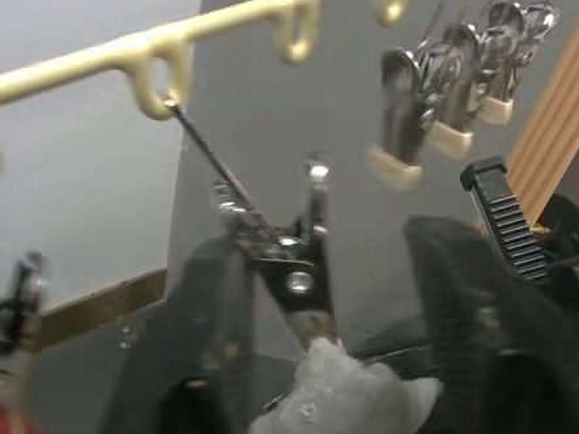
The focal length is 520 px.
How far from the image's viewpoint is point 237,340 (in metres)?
0.07

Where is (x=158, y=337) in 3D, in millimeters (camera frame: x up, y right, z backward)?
(-17, -19, -74)

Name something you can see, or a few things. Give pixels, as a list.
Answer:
- clip (293, 259)

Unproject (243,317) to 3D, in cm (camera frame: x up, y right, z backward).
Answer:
(-1.5, -0.7, -8.0)

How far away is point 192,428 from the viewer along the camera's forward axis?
2.63 inches

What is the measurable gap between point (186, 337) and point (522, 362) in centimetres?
4.6

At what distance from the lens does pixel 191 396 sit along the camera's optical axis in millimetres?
66

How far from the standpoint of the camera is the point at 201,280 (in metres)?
0.09

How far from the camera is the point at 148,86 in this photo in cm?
12.6

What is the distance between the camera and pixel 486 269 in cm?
8.0

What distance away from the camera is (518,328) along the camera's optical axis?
7.0cm

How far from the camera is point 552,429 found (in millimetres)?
64
